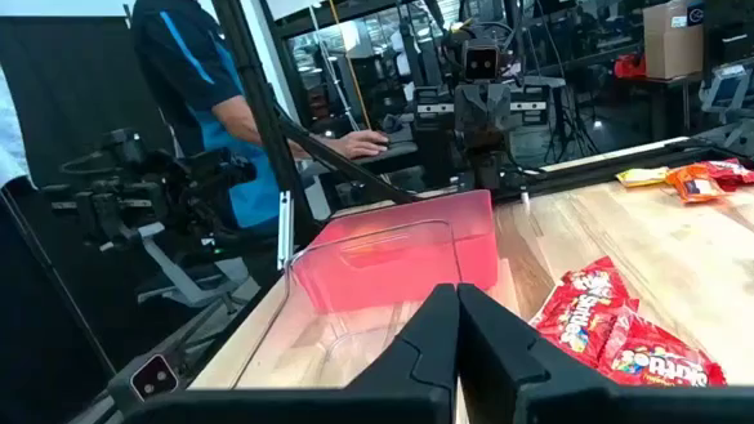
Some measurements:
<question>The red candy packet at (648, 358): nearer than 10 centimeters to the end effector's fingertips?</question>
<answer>No</answer>
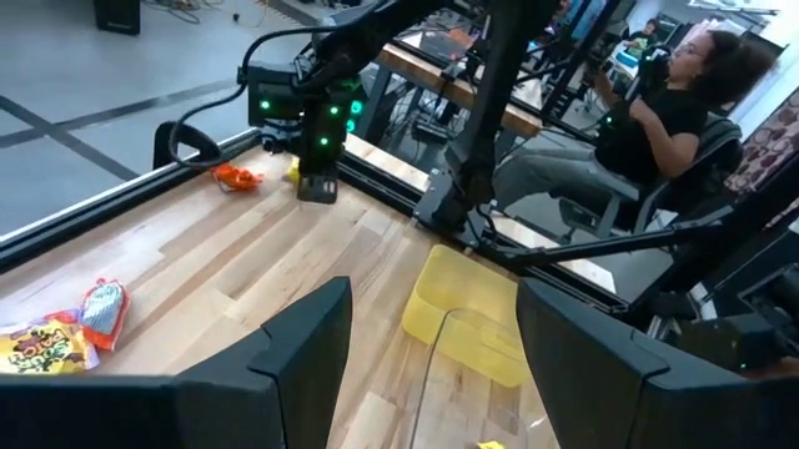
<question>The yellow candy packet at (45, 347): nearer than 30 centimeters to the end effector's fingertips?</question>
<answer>No</answer>
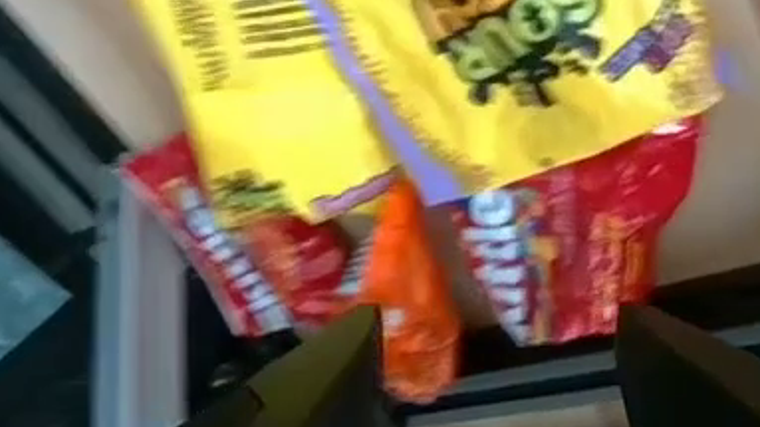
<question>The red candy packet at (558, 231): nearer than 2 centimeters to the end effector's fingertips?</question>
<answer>No</answer>
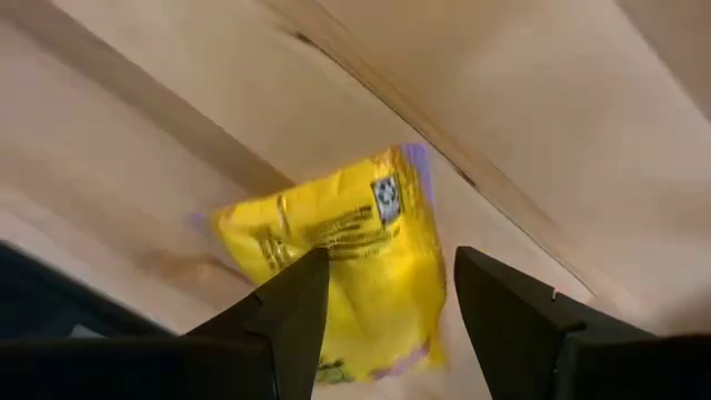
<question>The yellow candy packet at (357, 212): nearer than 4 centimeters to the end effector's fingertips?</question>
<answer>Yes</answer>
